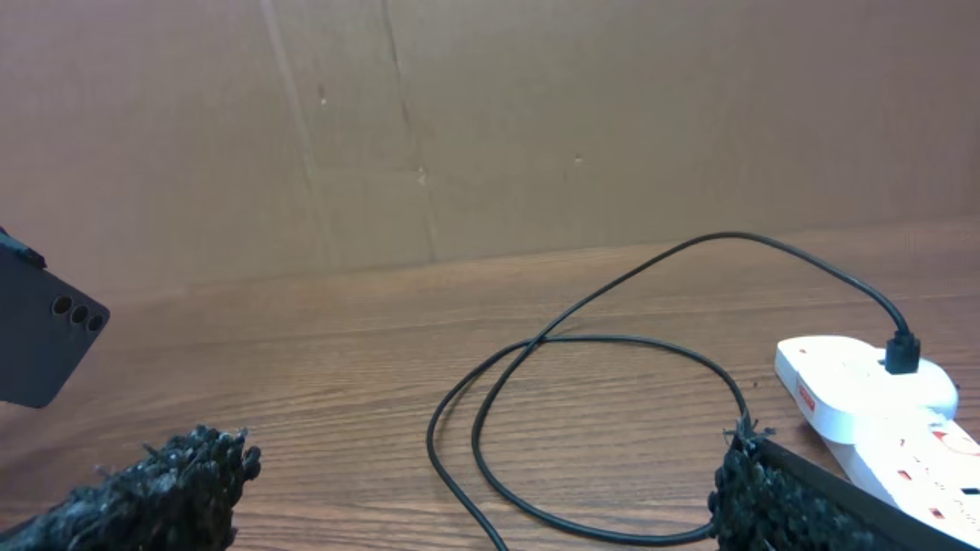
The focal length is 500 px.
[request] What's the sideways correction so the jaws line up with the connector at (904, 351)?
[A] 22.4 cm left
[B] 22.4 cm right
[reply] [B]
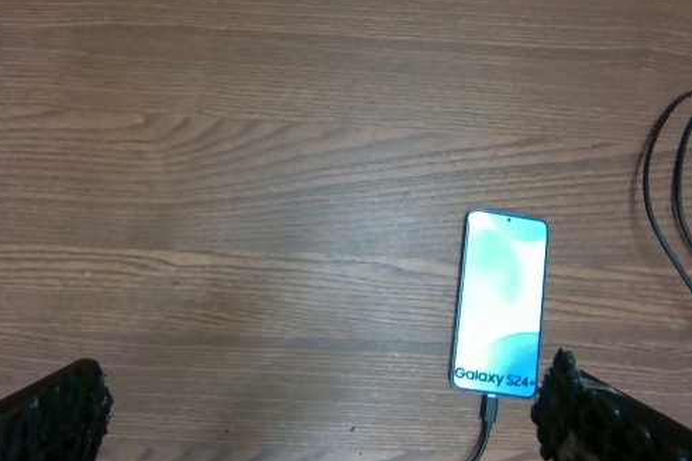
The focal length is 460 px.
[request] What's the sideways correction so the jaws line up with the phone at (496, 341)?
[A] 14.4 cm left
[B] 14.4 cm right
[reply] [B]
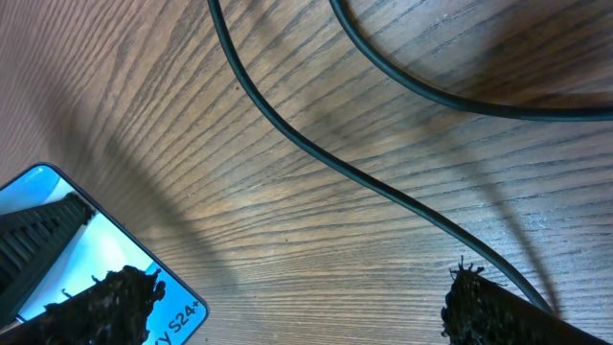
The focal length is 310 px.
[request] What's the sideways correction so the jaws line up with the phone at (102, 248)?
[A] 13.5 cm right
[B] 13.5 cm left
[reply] [B]
